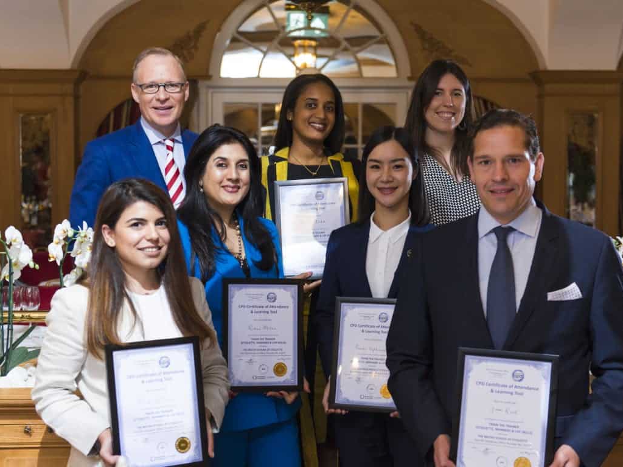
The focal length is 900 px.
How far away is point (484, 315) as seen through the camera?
2150 mm

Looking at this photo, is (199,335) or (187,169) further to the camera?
(187,169)

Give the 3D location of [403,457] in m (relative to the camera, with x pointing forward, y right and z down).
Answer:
(2.83, 0.29, 0.70)

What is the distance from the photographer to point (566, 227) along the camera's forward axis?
2162 millimetres

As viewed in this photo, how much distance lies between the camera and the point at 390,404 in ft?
9.27

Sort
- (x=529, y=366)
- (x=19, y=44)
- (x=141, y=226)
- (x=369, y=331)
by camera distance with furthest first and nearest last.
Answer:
(x=19, y=44) → (x=369, y=331) → (x=141, y=226) → (x=529, y=366)

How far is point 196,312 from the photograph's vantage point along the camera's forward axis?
250 centimetres

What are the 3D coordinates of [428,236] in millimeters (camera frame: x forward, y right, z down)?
(2296, 299, 9)

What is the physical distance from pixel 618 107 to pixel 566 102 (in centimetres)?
52

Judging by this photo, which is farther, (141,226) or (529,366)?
(141,226)

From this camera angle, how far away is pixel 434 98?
3402 mm

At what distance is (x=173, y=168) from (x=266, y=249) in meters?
0.58

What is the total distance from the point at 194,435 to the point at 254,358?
0.55 m

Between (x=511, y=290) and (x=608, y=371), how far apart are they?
0.96ft

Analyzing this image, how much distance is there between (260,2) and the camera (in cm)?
888

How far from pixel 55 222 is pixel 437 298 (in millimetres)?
6906

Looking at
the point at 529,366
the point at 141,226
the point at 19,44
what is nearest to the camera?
the point at 529,366

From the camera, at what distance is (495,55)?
8897 mm

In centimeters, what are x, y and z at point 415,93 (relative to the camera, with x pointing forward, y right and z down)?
(344, 40, -53)

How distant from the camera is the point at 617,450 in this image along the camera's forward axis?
3137 mm

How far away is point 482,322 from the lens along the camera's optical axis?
2143mm

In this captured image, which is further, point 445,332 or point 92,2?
point 92,2

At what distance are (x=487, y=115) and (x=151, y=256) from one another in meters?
0.94
